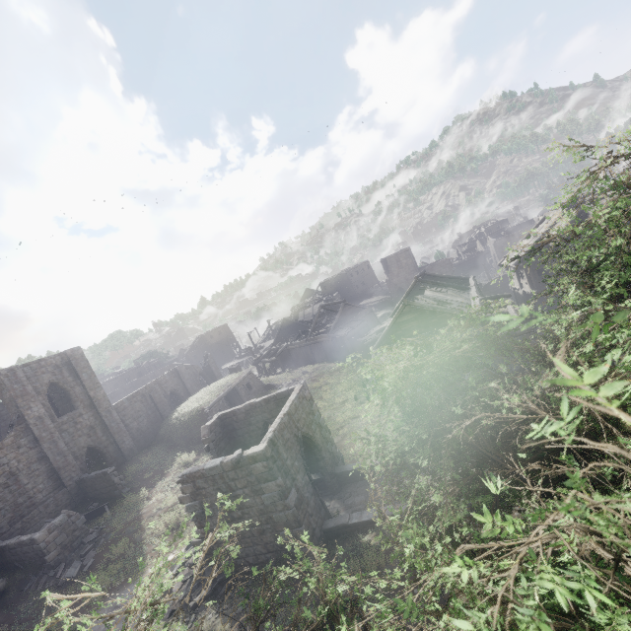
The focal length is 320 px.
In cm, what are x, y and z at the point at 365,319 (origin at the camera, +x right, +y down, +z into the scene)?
(627, 56, 3975)

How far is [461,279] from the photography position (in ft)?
119

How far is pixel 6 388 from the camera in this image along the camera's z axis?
22172mm

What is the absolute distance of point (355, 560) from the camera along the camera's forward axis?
35.4 ft

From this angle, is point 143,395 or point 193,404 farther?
point 143,395

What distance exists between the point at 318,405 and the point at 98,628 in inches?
727

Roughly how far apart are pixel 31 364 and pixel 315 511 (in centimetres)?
2487

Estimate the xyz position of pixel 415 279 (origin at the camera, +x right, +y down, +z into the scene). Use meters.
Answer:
(10.75, -3.87, 33.91)

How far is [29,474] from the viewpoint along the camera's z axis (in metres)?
21.5

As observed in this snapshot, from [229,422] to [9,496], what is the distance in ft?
51.9

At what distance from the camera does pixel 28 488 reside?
2123 cm

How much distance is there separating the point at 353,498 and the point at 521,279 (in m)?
28.3

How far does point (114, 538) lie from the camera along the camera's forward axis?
18.3 meters

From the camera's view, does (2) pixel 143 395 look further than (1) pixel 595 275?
Yes

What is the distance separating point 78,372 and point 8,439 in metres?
6.49

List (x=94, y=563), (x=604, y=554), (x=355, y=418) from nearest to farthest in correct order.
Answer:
(x=604, y=554) → (x=94, y=563) → (x=355, y=418)

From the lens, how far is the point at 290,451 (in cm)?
1304

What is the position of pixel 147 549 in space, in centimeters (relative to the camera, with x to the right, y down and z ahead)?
(-910, 1268, 1708)

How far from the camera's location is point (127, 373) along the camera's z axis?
186 feet

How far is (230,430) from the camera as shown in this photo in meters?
18.4

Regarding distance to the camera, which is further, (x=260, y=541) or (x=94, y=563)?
(x=94, y=563)

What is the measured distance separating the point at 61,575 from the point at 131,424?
13.9m

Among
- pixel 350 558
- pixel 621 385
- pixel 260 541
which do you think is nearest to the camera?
pixel 621 385
